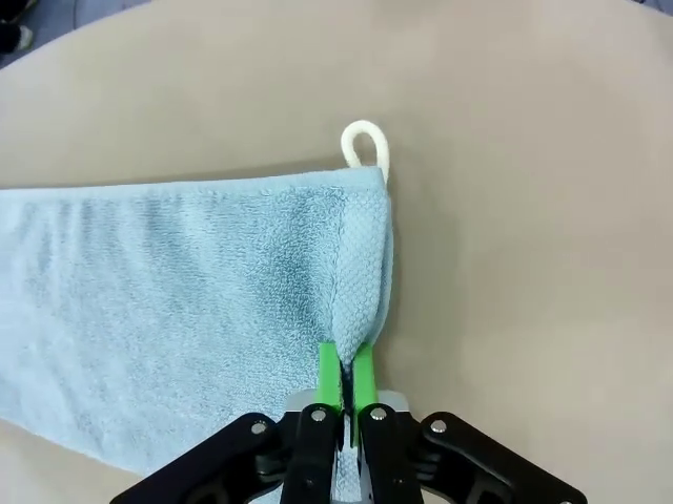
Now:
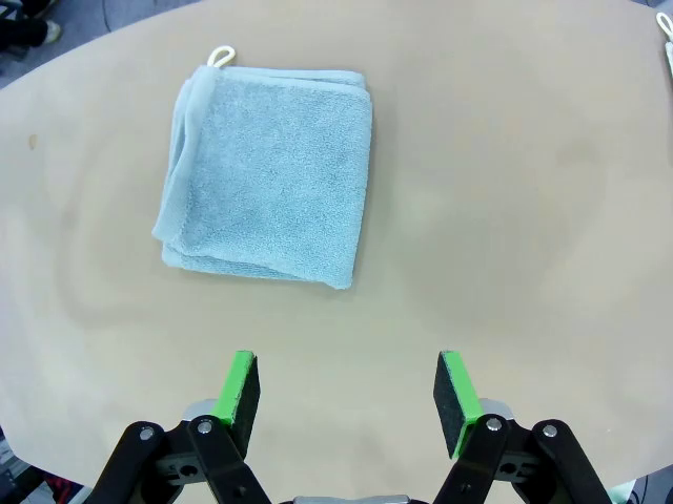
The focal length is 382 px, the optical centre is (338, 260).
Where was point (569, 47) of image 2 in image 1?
[559, 114]
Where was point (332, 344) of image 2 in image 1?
out of view
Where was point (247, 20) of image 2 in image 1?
[38, 98]
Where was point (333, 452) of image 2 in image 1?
out of view
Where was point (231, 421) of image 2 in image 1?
on the gripper
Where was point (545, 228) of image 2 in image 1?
hidden
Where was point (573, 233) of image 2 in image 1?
hidden
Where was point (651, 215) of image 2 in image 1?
[650, 410]
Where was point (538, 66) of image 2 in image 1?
[487, 159]
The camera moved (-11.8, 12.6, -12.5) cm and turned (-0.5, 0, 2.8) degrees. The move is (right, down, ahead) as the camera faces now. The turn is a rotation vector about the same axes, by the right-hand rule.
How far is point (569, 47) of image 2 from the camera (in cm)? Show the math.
In image 1: (559, 114)
Lens distortion: too large to triangulate
Depth ≈ 27.4 cm
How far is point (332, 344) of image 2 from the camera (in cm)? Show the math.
In image 1: out of view, so can't triangulate
Depth ≈ 34.4 cm
